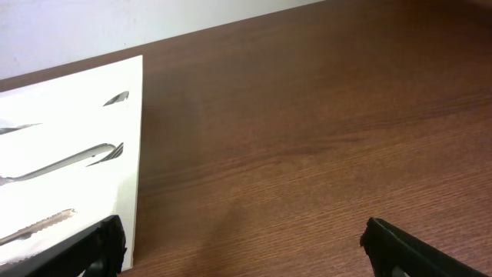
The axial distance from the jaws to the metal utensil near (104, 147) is 21.8 centimetres.
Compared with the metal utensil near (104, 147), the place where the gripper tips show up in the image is lower.
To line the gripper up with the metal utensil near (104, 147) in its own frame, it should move 18.4 centimetres left and 7.6 centimetres down.
